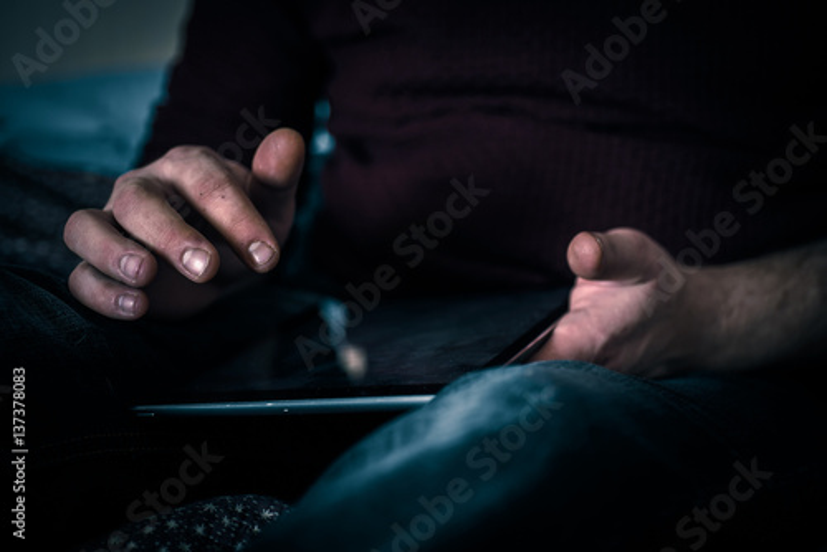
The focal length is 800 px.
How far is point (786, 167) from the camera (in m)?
0.482
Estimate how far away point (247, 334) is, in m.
0.460
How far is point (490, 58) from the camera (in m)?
0.517
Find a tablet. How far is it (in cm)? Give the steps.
Pixel: (371, 356)
Opposite edges: (133, 409), (566, 306)
Size in pixels = sqrt((566 - 133)^2 + (409 - 306)^2) = 445 px
Real size ≈ 21.0 cm
Depth = focal length * real size / size in pixels = 800 * 21.0 / 445 = 37.8 cm
